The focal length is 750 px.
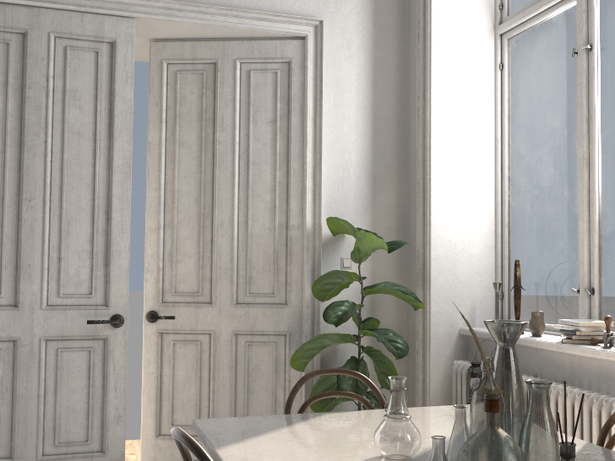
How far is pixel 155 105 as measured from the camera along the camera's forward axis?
16.4 feet

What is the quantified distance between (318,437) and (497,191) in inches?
114

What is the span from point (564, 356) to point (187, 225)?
2495 millimetres

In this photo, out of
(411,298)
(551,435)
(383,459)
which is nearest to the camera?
(551,435)

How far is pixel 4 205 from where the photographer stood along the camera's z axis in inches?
171

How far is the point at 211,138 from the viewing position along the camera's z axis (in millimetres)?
4951

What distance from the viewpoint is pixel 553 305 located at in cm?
424

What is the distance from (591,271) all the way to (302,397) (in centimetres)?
194

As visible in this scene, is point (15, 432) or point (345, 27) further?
point (345, 27)

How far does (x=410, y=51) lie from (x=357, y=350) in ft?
6.66

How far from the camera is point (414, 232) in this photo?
16.1 feet

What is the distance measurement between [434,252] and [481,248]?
34 cm

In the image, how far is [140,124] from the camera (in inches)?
1726

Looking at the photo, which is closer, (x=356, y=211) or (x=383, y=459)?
(x=383, y=459)

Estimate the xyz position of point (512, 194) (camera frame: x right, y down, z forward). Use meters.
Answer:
(1.30, -0.23, 4.70)

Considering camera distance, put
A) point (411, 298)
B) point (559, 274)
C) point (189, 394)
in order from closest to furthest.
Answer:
point (559, 274) → point (411, 298) → point (189, 394)

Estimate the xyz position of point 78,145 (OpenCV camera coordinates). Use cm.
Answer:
(-135, -50, 449)

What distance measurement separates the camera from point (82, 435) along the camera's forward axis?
4.42 m

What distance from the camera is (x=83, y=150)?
450 cm

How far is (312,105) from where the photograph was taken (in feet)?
16.0

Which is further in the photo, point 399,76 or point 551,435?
point 399,76

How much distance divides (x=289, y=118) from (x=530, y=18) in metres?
1.63

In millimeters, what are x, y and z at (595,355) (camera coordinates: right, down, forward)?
(1332, 581, 3412)
